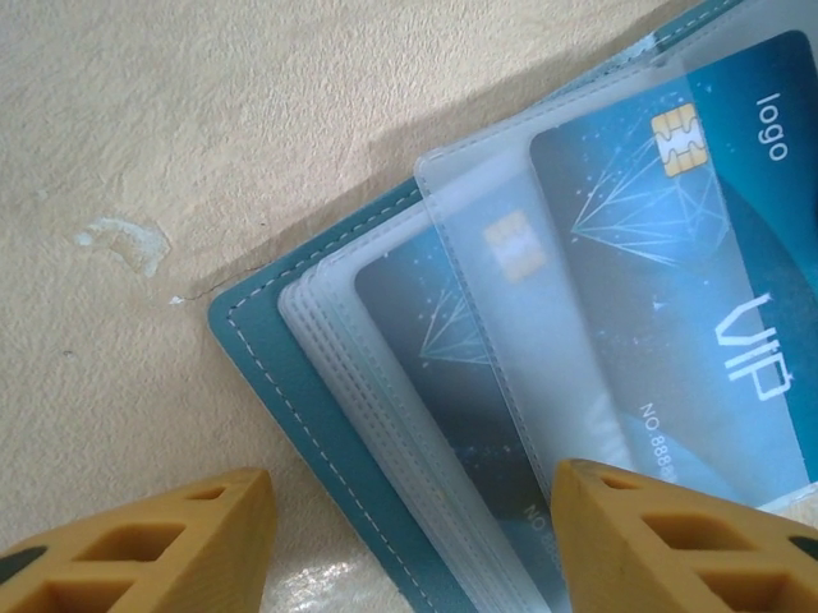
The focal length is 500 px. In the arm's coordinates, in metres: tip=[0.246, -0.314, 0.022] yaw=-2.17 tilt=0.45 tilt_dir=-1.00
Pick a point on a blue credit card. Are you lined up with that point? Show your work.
Blue credit card: at (680, 190)
Where the gripper would land: (407, 482)
Error right in the image ≈ 0.049 m
Error up in the image ≈ 0.055 m
Image right, in the arm's axes = (cos(yaw), sin(yaw)) = (cos(-2.17), sin(-2.17)) = (-0.564, -0.826)
Image up, in the arm's axes = (-sin(yaw), cos(yaw)) = (0.826, -0.564)
Move = error right × image right + error up × image up = 0.049 × (-0.564, -0.826) + 0.055 × (0.826, -0.564) = (0.018, -0.071) m
Target = tip + move = (0.246, -0.314) + (0.018, -0.071) = (0.264, -0.385) m
Distance to move = √(0.018² + (-0.071)²) = 0.073 m
Lined up (within 0.02 m)? 0.073 ≥ 0.02, so no
